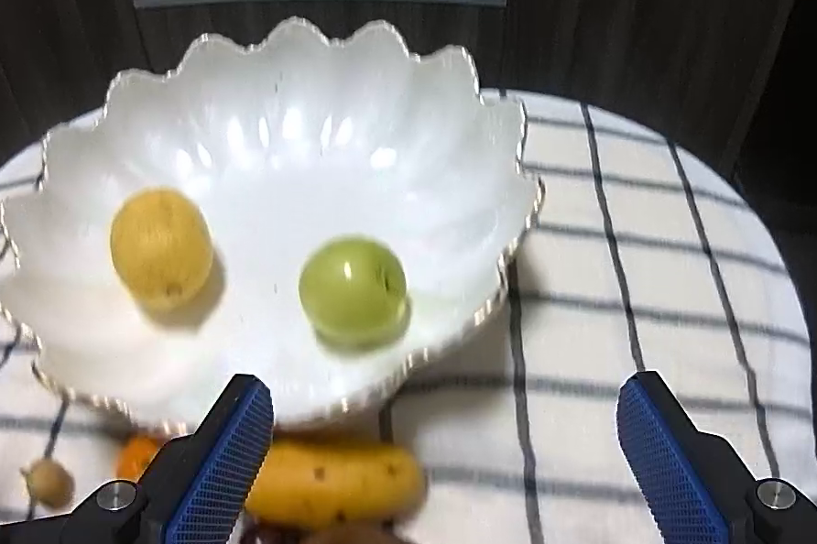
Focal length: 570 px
Reading this image like a line of Arabic text, which would you reach first, the lemon or the green fruit at (x=351, y=286)?
Answer: The green fruit.
If this camera image were flipped horizontally twice, which side of the lemon would the green fruit at (x=351, y=286) be on: right or left?
Answer: Right.
